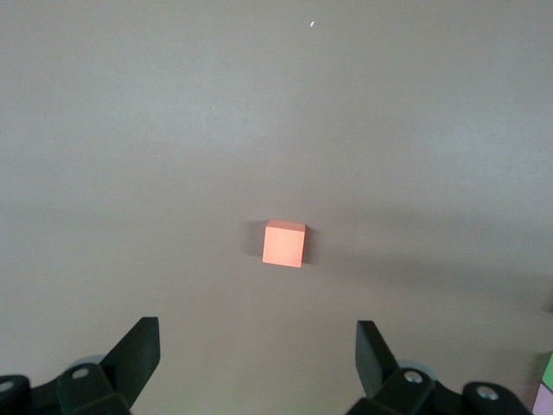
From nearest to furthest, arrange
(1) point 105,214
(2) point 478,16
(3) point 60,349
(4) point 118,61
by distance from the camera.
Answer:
1. (2) point 478,16
2. (4) point 118,61
3. (1) point 105,214
4. (3) point 60,349

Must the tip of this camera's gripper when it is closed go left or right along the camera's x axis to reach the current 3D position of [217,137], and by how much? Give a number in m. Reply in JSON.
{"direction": "left", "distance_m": 0.095}

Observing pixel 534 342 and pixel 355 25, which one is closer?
pixel 355 25

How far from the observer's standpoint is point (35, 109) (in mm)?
583

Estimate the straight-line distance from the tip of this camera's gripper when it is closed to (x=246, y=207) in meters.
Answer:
0.429

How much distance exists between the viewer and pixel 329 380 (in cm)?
62.9

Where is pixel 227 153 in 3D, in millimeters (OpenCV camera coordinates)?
(-88, -99, 572)

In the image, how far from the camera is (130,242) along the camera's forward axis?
61.2cm

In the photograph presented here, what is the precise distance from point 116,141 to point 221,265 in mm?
287

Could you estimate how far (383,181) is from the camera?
0.561 m

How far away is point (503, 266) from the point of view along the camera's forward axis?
57.0 cm

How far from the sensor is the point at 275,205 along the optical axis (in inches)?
22.90

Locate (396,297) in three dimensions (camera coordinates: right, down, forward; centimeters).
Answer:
(20.8, 15.4, 59.3)

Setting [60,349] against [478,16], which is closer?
[478,16]

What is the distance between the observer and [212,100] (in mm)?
560

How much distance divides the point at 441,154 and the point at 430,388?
0.521 m

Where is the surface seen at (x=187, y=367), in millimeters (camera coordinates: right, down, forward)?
(-179, 302, 646)

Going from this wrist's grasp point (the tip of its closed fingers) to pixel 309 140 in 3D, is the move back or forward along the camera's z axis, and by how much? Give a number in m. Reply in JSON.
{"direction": "forward", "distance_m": 0.395}

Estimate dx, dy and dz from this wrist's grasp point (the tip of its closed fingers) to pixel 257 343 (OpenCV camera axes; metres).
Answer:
(-0.030, 0.186, 0.463)

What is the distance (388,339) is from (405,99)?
41.9cm

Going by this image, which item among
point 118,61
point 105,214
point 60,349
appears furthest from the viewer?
point 60,349

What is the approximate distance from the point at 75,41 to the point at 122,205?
0.285 m

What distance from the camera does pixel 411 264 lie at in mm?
581

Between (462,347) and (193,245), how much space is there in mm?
521

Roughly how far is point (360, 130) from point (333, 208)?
0.449ft

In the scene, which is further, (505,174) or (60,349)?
(60,349)

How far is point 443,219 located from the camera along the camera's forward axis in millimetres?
564
